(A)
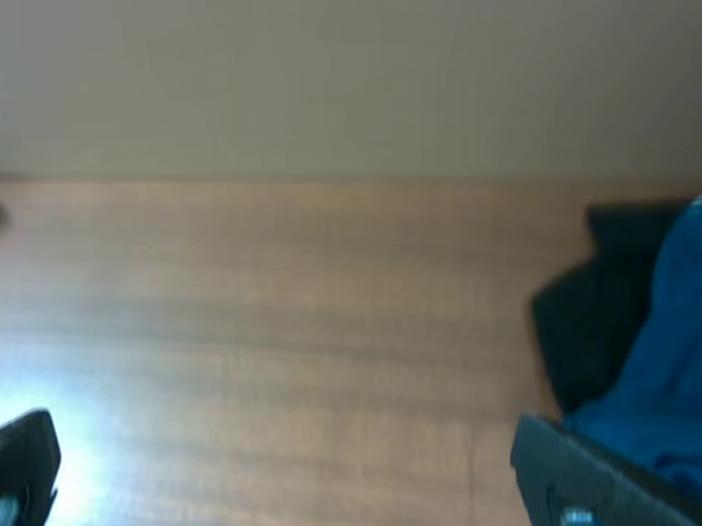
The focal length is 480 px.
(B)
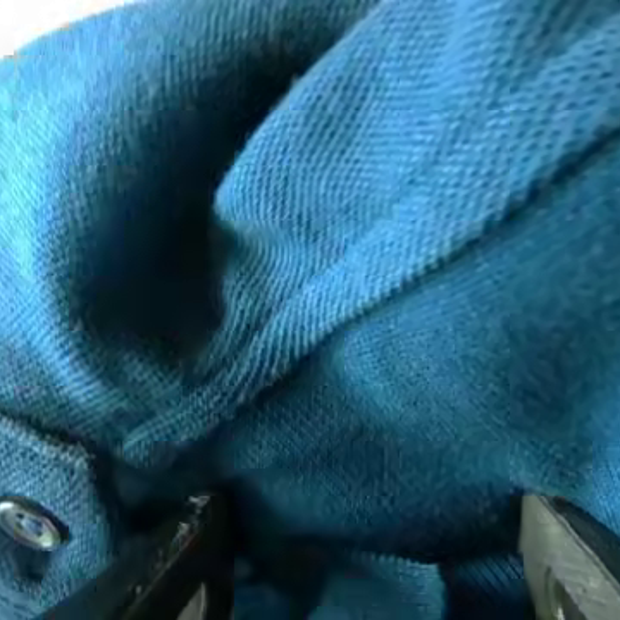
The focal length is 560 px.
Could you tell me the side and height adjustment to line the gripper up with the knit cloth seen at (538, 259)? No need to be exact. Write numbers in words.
Right: two centimetres, up: five centimetres
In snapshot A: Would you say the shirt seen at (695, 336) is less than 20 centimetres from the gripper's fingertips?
No
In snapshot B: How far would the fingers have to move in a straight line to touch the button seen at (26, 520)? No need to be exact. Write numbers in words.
Six centimetres
